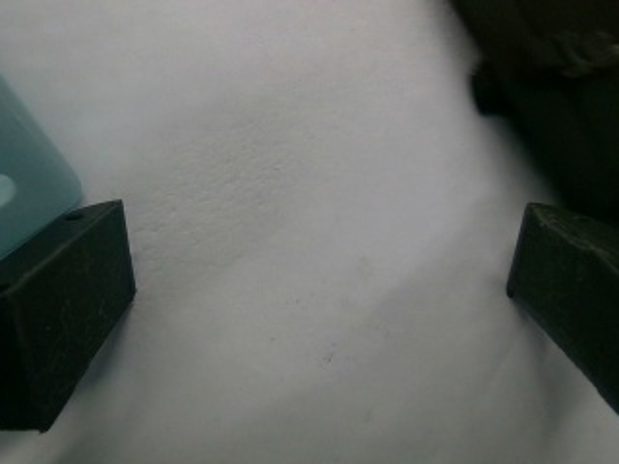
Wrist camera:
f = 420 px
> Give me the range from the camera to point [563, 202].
104 millimeters
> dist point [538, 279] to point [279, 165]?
67 millimeters
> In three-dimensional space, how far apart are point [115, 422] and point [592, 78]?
131 millimeters
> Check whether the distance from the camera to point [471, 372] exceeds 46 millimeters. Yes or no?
yes
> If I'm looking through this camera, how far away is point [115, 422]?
86 millimeters
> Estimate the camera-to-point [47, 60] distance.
124 millimeters
